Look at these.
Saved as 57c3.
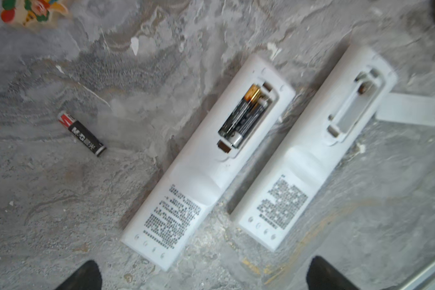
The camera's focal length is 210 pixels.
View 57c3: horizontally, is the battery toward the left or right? left
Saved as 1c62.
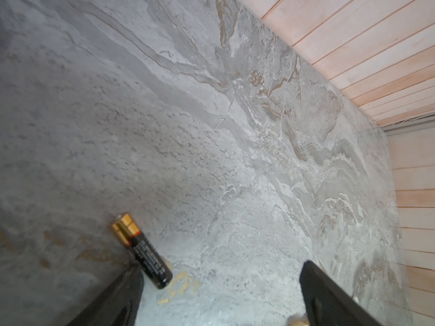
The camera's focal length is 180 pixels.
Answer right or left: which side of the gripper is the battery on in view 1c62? left
